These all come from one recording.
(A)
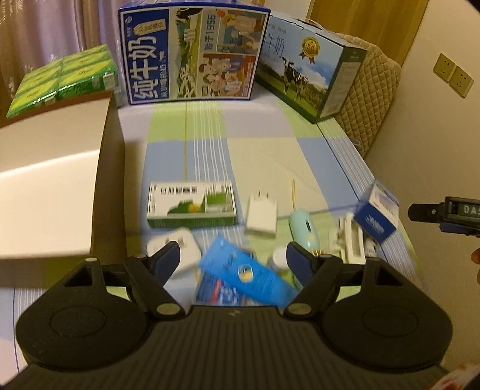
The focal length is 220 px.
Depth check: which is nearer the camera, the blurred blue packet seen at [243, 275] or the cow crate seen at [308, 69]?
the blurred blue packet
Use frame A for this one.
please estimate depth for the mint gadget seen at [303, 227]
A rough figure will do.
around 11 inches
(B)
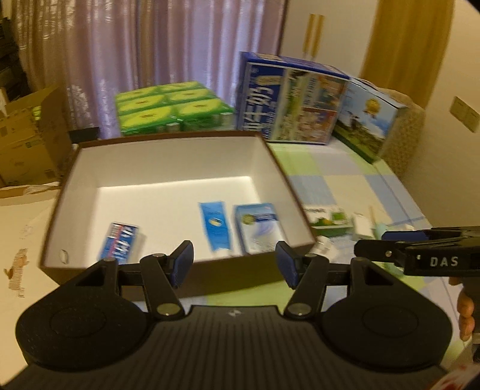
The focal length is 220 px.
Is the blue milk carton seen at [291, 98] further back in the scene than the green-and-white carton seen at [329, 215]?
yes
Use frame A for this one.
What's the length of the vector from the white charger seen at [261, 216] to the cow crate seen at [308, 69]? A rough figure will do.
around 13 inches
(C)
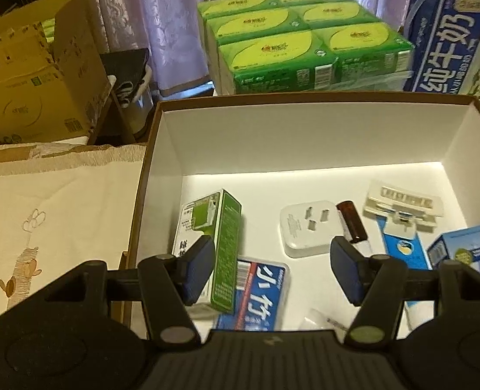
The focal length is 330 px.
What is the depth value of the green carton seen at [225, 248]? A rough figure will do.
around 11 inches
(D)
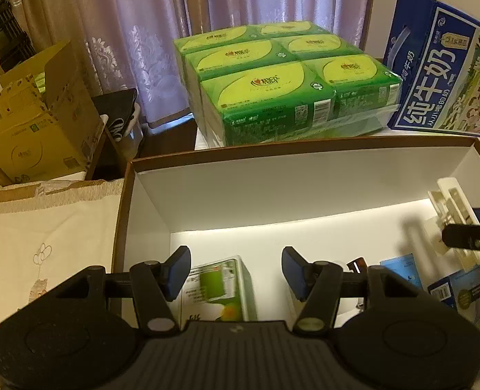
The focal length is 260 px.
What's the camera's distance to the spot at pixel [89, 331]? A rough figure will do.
around 2 inches
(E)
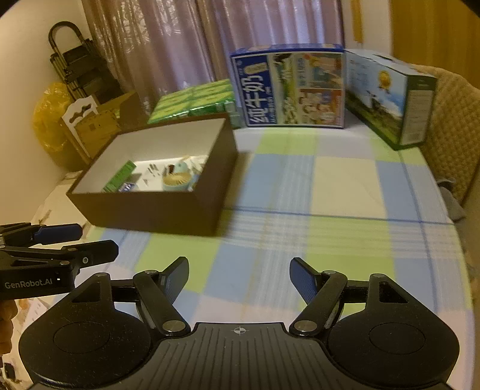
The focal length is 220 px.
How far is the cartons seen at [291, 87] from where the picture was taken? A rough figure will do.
around 20 inches
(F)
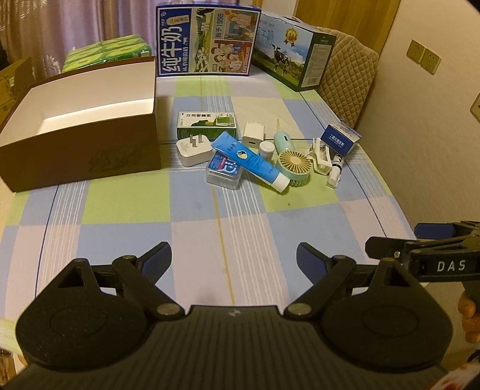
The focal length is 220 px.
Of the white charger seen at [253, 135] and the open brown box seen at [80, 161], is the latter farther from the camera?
no
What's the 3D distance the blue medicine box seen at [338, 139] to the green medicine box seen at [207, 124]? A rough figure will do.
around 10 inches
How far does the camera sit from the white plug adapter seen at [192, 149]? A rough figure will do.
around 15 inches
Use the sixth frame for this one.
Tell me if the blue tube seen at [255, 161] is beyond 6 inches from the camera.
yes
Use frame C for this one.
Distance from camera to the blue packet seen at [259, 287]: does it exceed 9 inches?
yes
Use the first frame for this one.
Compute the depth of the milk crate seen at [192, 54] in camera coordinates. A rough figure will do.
around 15 inches
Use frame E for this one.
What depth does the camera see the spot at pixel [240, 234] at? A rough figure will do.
around 15 inches
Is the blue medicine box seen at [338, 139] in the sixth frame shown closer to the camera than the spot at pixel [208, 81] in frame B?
yes
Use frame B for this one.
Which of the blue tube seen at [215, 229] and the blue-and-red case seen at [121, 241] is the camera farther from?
the blue tube
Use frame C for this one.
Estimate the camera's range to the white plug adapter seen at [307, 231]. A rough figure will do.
around 12 inches
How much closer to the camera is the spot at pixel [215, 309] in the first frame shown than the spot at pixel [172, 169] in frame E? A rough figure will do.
18 inches
